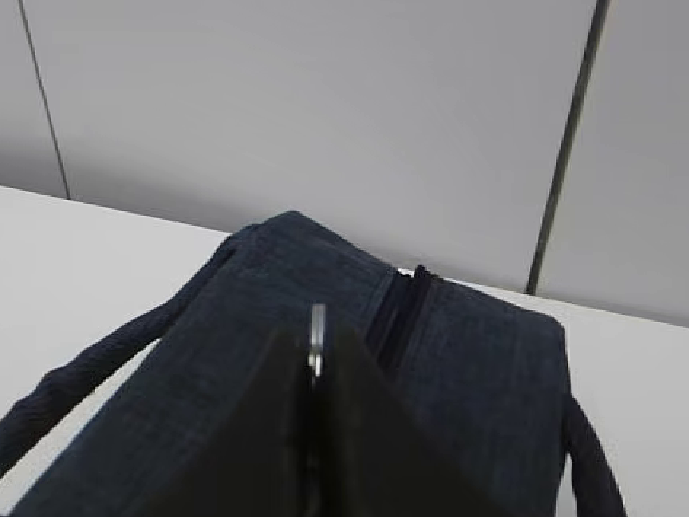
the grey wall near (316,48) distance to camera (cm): 48
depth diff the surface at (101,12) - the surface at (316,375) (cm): 41
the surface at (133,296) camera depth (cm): 51
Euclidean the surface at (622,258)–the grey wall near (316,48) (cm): 25
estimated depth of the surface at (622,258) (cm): 50
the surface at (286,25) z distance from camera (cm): 47
